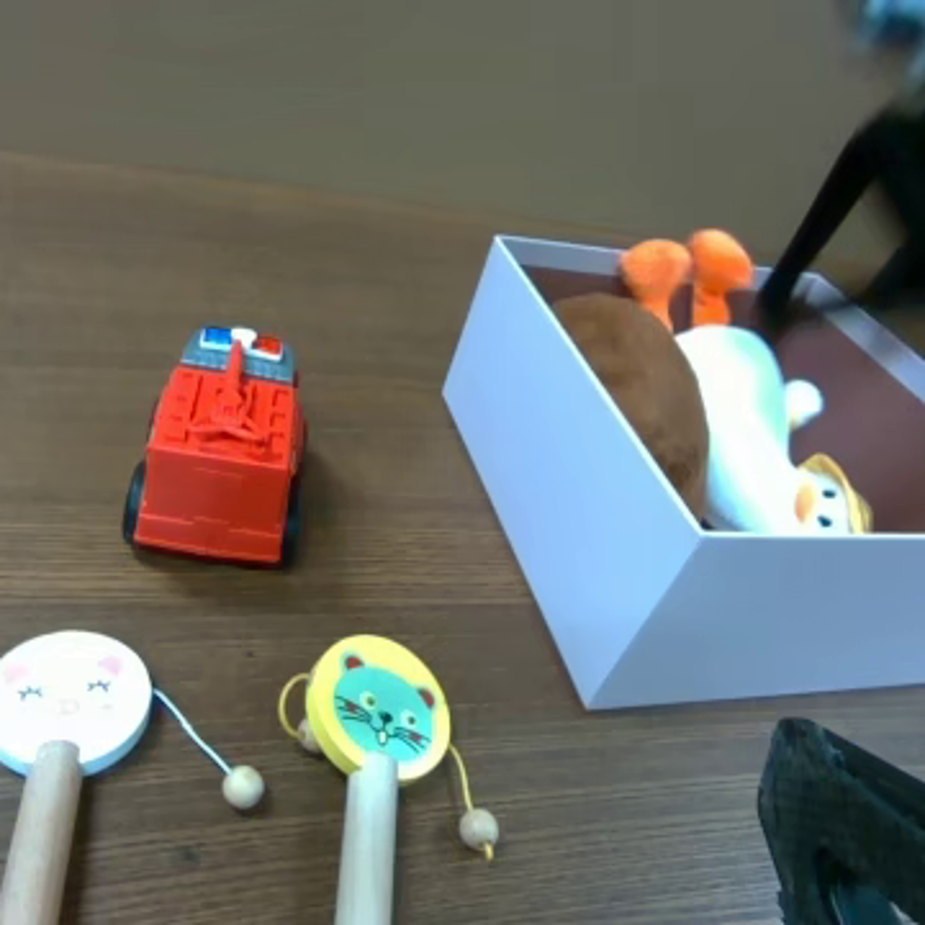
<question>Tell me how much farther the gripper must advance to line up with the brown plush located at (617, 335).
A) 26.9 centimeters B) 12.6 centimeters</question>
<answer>A)</answer>
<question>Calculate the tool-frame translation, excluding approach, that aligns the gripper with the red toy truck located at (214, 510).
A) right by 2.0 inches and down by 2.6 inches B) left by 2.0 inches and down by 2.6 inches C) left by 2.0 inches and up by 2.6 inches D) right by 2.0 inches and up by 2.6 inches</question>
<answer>B)</answer>
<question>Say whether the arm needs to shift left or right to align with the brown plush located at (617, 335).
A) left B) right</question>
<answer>B)</answer>
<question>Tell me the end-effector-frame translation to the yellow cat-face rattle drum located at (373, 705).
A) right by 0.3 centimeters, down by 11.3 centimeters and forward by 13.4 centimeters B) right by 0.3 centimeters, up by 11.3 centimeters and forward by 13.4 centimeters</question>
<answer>A)</answer>
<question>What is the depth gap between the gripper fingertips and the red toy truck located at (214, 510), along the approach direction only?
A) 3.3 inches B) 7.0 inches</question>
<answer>B)</answer>
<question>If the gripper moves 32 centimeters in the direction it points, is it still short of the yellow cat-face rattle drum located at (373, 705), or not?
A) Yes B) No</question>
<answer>B)</answer>
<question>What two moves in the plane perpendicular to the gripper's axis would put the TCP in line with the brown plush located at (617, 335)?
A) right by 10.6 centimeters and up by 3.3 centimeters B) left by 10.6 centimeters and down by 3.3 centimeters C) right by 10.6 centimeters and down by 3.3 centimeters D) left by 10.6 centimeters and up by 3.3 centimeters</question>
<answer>C)</answer>
